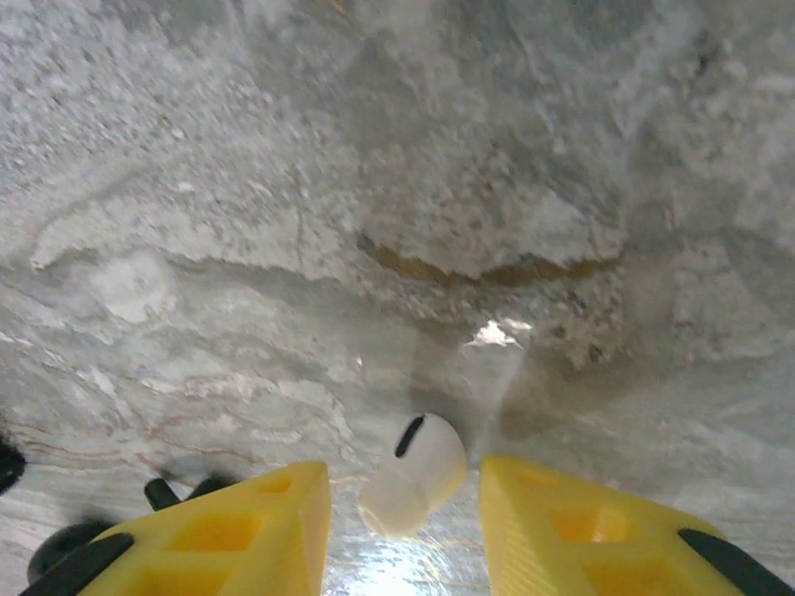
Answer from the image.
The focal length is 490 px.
Query: What does the white earbud near (424,471) measure lengthwise?
[A] 6.2 cm
[B] 3.8 cm
[C] 2.4 cm
[D] 10.1 cm
Result: [C] 2.4 cm
Query: What distance is the white earbud near (424,471) from the camera at?
[A] 4.2 cm
[B] 2.0 cm
[C] 8.9 cm
Result: [C] 8.9 cm
Query: Judging by the image, how wide do you think the white earbud near (424,471) is?
Result: 1.4 cm.
